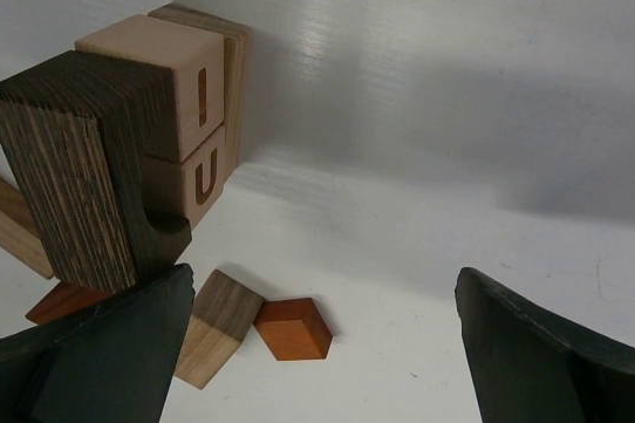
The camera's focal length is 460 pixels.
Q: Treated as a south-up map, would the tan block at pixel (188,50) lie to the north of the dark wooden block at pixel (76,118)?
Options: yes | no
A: no
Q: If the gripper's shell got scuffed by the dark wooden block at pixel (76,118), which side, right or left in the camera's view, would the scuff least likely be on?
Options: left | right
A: right
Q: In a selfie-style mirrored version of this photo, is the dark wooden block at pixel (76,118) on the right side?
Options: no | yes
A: yes
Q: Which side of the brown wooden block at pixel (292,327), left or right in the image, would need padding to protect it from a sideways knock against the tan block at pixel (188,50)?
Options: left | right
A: left
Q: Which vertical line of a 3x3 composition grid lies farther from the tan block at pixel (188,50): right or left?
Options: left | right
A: right
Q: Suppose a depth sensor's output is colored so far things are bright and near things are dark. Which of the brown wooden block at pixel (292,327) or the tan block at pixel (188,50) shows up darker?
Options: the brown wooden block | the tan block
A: the tan block
